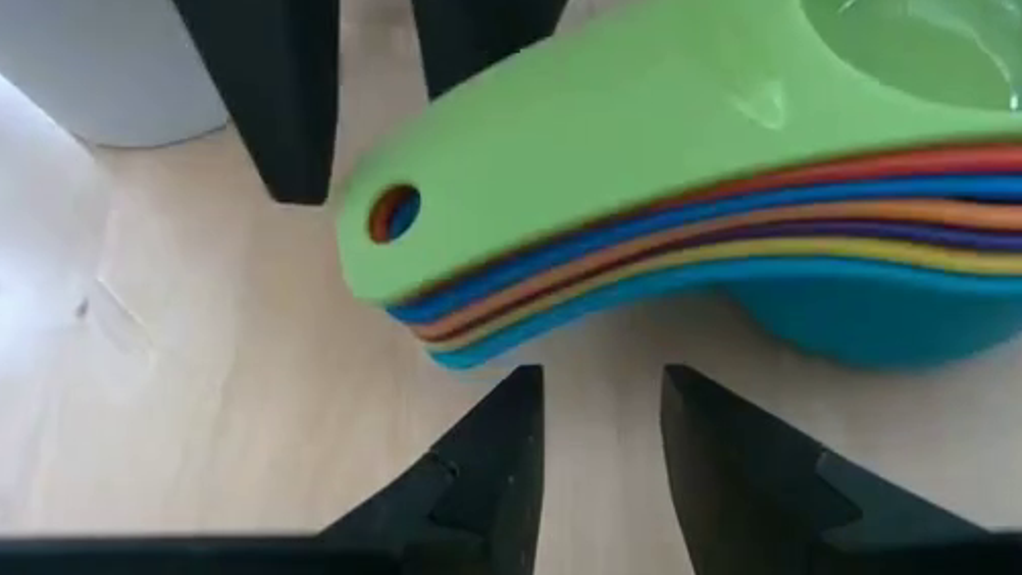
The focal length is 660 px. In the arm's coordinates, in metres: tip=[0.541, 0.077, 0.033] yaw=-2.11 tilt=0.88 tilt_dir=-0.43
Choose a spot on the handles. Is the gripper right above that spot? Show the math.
Handles: pixel (513, 259)
Going straight down, the gripper lands at: (626, 458)
Offset right in the picture ≈ -0.013 m
Offset up in the picture ≈ 0.013 m
Picture right, in the arm's axes = (cos(yaw), sin(yaw)) = (cos(-2.11), sin(-2.11)) = (-0.513, -0.858)
Picture up, in the arm's axes = (-sin(yaw), cos(yaw)) = (0.858, -0.513)
Move = offset right × picture right + offset up × picture up = -0.013 × (-0.513, -0.858) + 0.013 × (0.858, -0.513) = (0.018, 0.004) m
Target = tip + move = (0.541, 0.077) + (0.018, 0.004) = (0.559, 0.081) m
Length of the move = √(0.018² + 0.004²) = 0.018 m
Lined up (within 0.02 m)? 0.018 < 0.02, so yes
